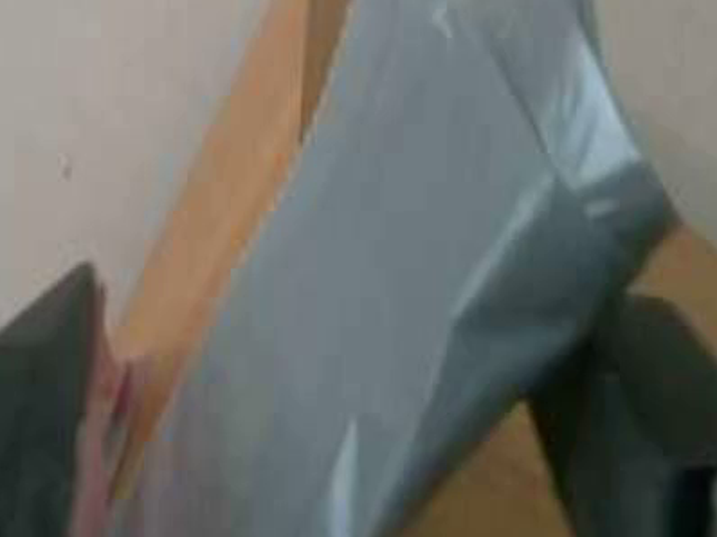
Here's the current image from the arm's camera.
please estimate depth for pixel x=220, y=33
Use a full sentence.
The depth of pixel x=220, y=33 is 412 millimeters.
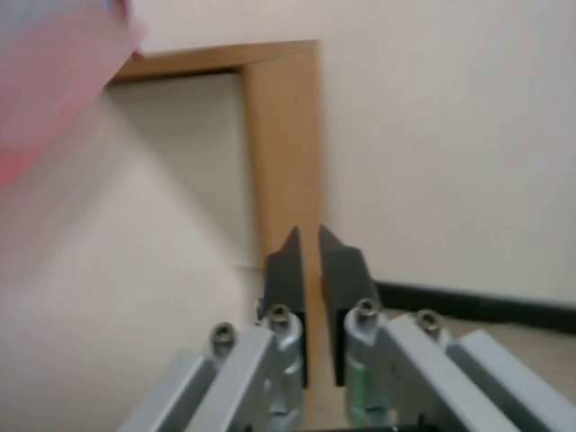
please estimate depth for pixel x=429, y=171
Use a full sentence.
The depth of pixel x=429, y=171 is 593 millimeters.
